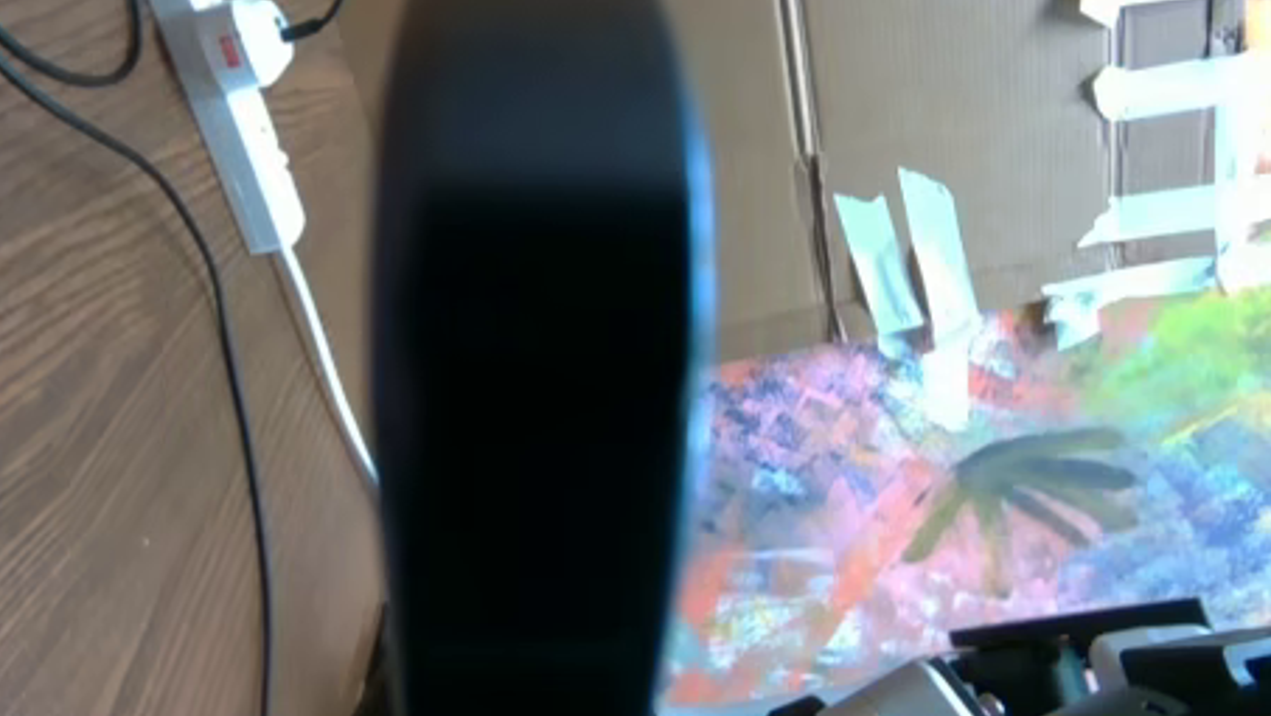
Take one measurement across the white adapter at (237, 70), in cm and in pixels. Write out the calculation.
Physical span ~ 6.5 cm
Edges: (187, 91), (291, 49)
Span in the image = sqrt((291 - 187)**2 + (91 - 49)**2) = 112 px
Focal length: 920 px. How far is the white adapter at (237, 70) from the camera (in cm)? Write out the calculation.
Distance = focal length * physical span / span in the image = 920 * 6.5 / 112 = 53.4 cm
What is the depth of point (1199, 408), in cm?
107.4
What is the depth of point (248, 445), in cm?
52.2
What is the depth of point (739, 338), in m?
1.05
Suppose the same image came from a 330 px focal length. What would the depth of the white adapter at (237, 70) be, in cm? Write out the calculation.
Distance = focal length * physical span / span in the image = 330 * 6.5 / 112 = 19.2 cm
